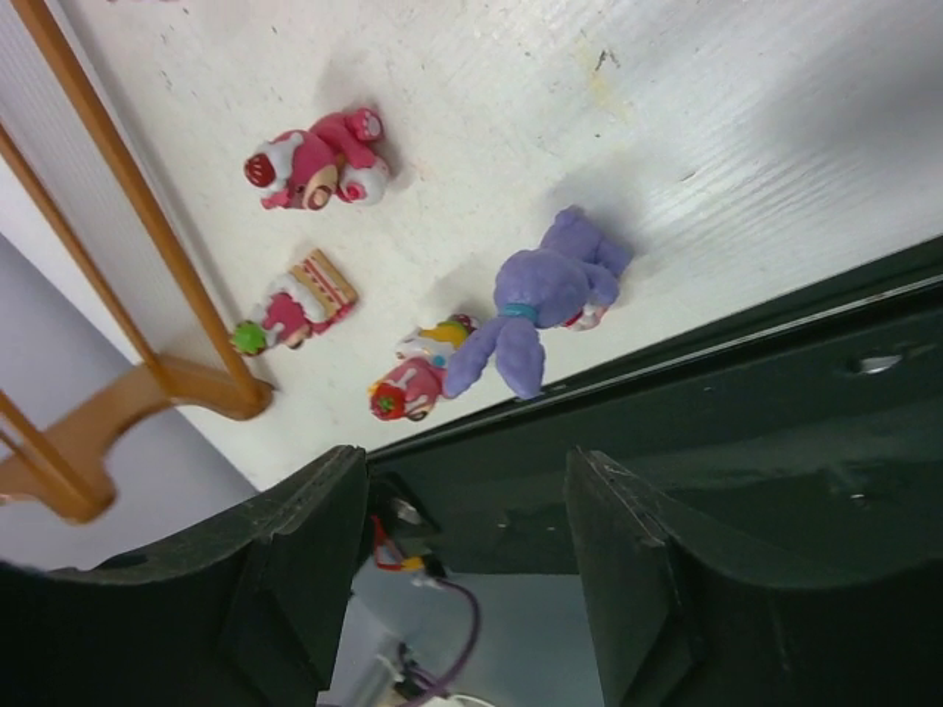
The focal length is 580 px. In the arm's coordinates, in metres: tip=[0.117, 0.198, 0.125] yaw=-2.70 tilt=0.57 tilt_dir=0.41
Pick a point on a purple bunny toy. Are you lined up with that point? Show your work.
Purple bunny toy: at (545, 286)
Spot straight below the gripper: (635, 196)
Gap right in the picture ≈ -0.010 m
Gap up in the picture ≈ -0.011 m
Picture right, in the arm's axes = (cos(yaw), sin(yaw)) = (cos(-2.70), sin(-2.70)) = (-0.904, -0.427)
Picture up, in the arm's axes = (-sin(yaw), cos(yaw)) = (0.427, -0.904)
Move = gap right · picture right + gap up · picture up = -0.010 · (-0.904, -0.427) + (-0.011) · (0.427, -0.904) = (0.004, 0.014) m
Target = tip + move = (0.117, 0.198) + (0.004, 0.014) = (0.121, 0.212) m
Length of the move = √(0.004² + 0.014²) = 0.015 m
Lined up (within 0.02 m)? 0.015 < 0.02, so yes
